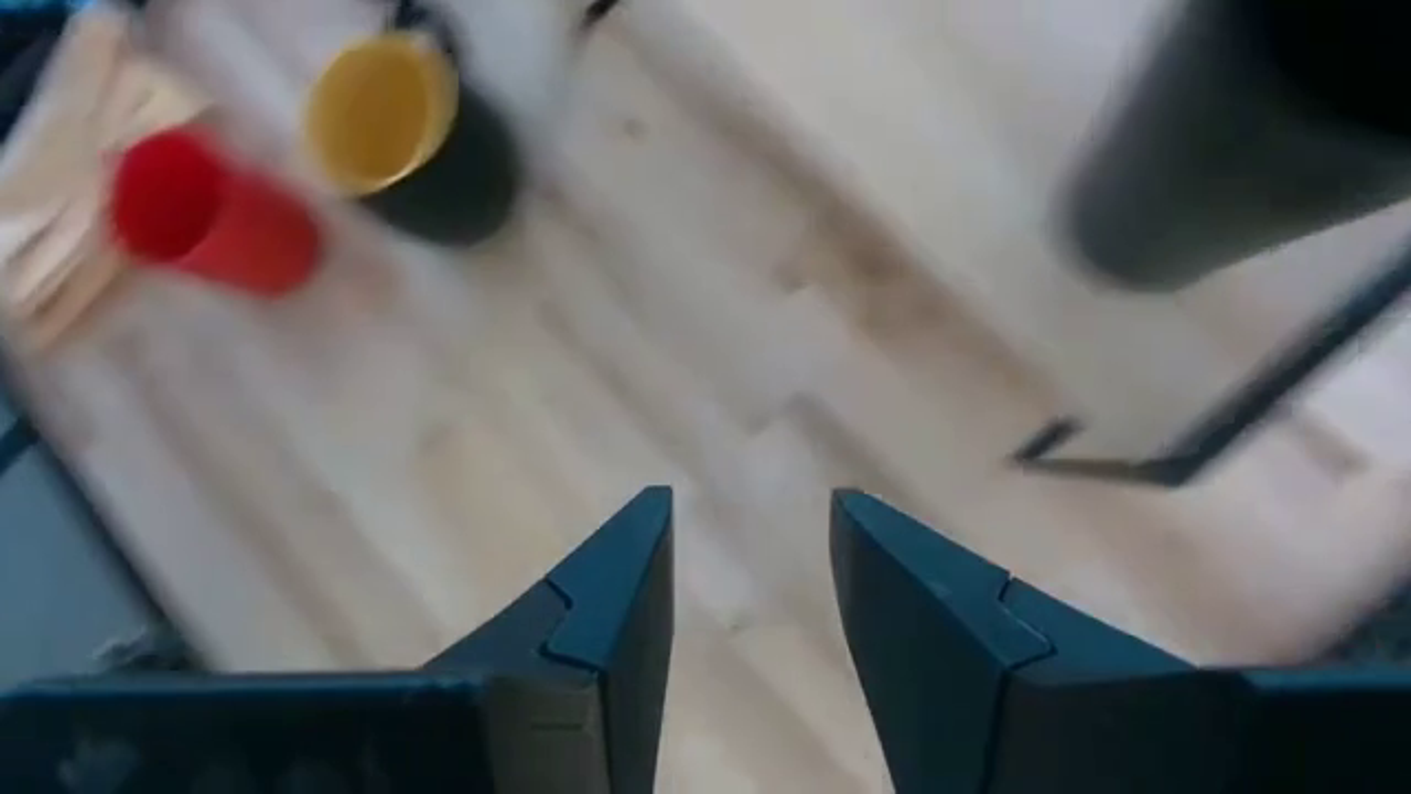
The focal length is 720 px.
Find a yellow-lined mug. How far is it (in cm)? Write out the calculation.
Location: (419, 173)
Opposite edges: (353, 198), (475, 92)
Apparent span = √((475 − 353)² + (198 − 92)²) = 162 px
True span ≈ 8.7 cm
Distance from the camera = focal length × true span ÷ apparent span = 720 × 8.7 ÷ 162 = 38.7 cm
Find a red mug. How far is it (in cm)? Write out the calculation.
Location: (217, 234)
Opposite edges: (199, 276), (232, 161)
Apparent span = √((232 − 199)² + (276 − 161)²) = 120 px
True span ≈ 6.9 cm
Distance from the camera = focal length × true span ÷ apparent span = 720 × 6.9 ÷ 120 = 41.4 cm
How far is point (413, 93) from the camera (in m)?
0.402
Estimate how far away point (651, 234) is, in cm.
45.2
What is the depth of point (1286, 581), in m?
0.369
